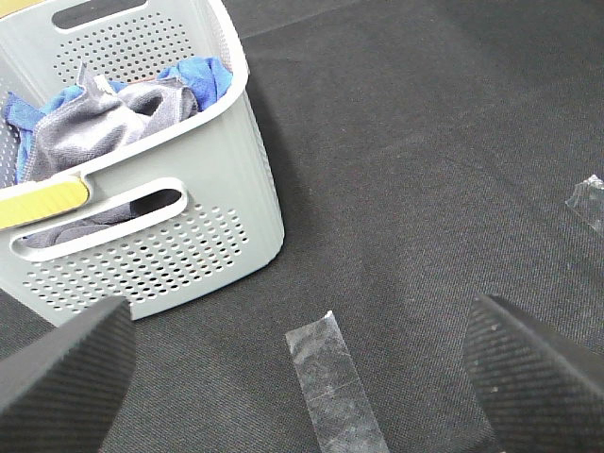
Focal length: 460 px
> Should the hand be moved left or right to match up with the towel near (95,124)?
My answer: left.
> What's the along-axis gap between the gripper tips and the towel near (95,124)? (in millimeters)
It's 325 mm.
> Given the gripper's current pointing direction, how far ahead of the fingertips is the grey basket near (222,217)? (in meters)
0.234 m.
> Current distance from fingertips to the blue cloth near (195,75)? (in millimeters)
The blue cloth near (195,75) is 448 mm away.
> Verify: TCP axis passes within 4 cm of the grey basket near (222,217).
no
